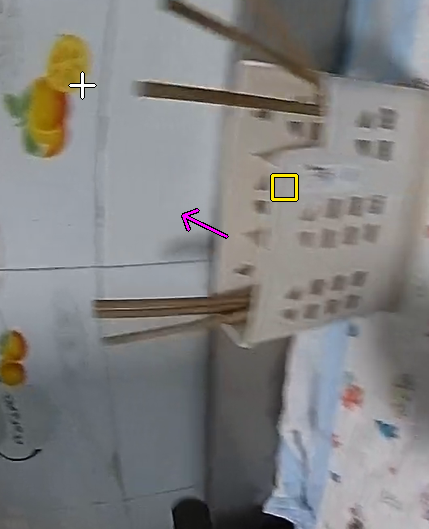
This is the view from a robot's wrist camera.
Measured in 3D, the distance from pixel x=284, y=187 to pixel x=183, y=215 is 0.175 meters.
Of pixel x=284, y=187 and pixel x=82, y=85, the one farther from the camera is pixel x=82, y=85.
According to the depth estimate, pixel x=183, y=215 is 0.460 meters from the camera.
